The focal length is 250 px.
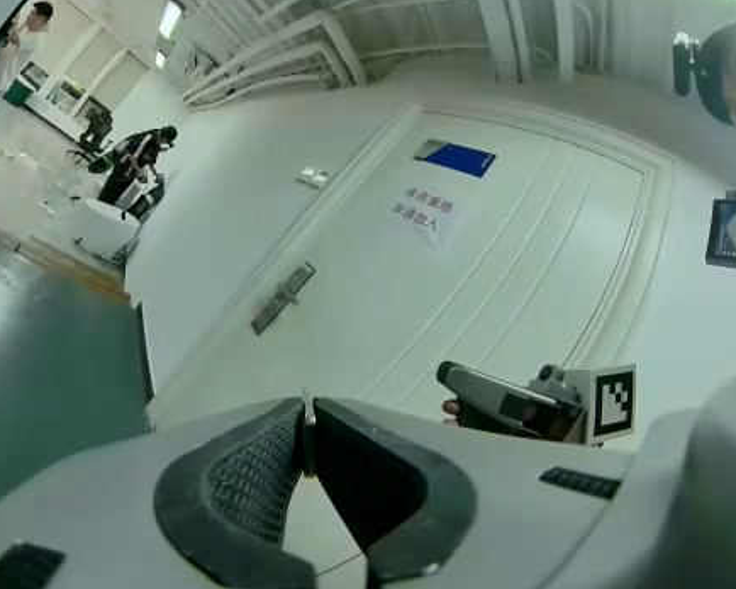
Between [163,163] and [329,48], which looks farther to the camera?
[163,163]

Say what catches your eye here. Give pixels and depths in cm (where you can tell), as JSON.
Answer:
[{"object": "key", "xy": [302, 396]}, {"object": "lock plate", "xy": [284, 299], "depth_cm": 92.8}]

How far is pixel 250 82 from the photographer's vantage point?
2155 millimetres

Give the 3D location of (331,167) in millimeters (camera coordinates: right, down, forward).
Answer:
(-155, -607, 1131)

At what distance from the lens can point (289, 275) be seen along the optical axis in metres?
0.970

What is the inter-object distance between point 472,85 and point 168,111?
587.2cm

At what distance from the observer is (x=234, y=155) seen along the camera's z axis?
5.801ft

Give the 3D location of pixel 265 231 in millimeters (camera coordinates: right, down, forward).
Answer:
(-490, -306, 1148)

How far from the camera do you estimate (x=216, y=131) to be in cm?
244.1

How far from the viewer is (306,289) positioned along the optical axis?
0.915m

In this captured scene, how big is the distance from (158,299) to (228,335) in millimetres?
922

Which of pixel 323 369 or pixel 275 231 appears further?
pixel 275 231

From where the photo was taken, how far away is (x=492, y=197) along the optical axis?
771mm

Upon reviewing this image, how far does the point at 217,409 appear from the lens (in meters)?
0.857

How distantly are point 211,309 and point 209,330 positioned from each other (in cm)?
13.4

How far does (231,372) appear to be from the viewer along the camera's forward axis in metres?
0.900

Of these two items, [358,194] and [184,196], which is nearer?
[358,194]

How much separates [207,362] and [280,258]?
569mm
